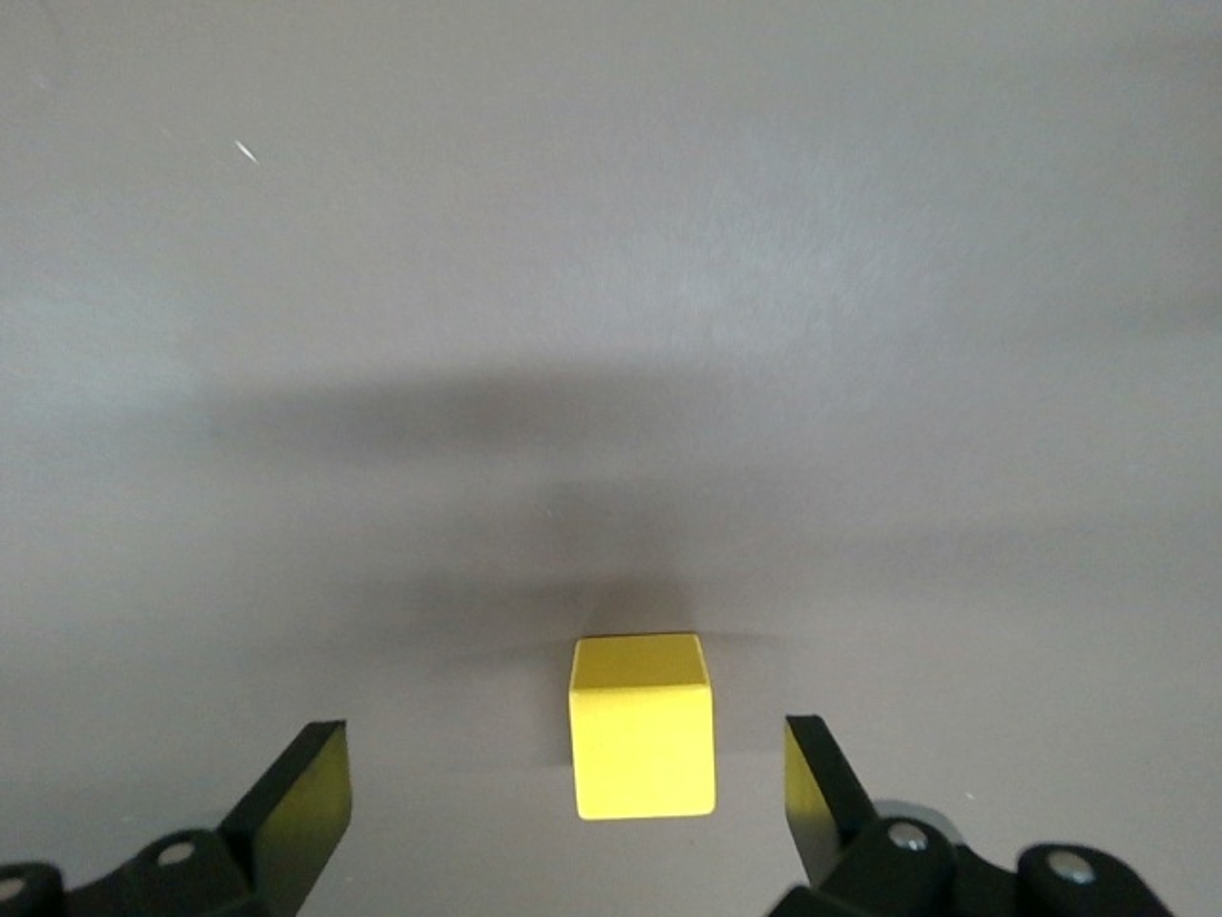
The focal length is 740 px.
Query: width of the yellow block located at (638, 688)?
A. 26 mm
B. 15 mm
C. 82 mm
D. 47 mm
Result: D
